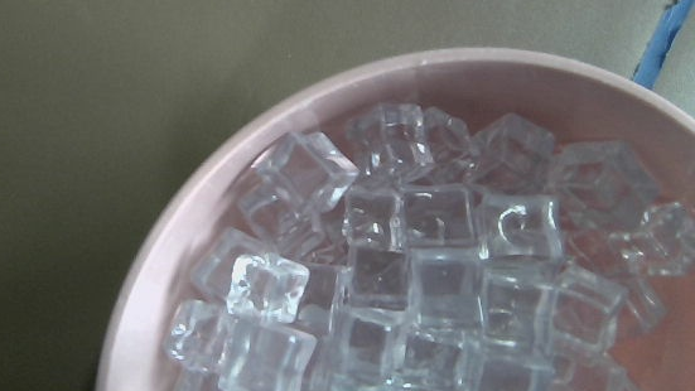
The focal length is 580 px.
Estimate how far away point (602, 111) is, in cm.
17.1
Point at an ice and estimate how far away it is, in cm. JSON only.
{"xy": [268, 285], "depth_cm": 18.9}
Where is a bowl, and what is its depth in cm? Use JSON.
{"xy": [578, 100], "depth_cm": 17.1}
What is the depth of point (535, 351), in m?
0.193
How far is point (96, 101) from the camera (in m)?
0.247
